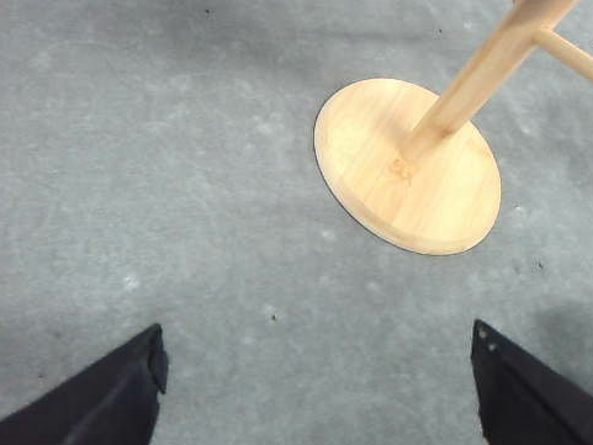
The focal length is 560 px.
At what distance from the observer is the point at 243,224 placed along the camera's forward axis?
0.348m

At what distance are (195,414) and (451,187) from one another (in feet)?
0.781

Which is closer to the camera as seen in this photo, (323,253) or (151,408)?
(151,408)

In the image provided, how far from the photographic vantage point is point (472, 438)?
1.076 feet

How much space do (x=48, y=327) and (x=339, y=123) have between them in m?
0.230

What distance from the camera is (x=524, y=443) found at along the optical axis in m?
0.101

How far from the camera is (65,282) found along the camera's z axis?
294 mm

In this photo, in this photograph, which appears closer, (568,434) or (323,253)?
(568,434)

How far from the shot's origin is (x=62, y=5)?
1.257ft

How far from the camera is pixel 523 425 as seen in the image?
0.329 feet

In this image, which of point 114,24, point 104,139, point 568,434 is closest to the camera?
point 568,434

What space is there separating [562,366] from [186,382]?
0.252 m

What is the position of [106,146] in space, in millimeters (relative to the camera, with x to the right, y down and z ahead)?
(-114, -46, 342)

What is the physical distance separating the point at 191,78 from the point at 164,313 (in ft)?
0.567

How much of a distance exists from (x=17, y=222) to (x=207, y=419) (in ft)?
0.467

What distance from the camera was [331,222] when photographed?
371mm

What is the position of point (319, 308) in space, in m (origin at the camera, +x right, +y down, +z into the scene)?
(0.014, 0.052, 0.336)

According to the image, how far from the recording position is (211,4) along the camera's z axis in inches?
17.11

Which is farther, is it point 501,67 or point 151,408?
point 501,67

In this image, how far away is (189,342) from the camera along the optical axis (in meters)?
0.301

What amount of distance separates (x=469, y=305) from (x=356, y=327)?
0.291 ft

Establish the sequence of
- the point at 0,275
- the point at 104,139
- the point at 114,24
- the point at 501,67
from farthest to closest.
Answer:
the point at 114,24 → the point at 104,139 → the point at 501,67 → the point at 0,275

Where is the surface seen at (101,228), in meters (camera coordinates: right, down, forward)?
(-0.107, 0.003, 0.315)
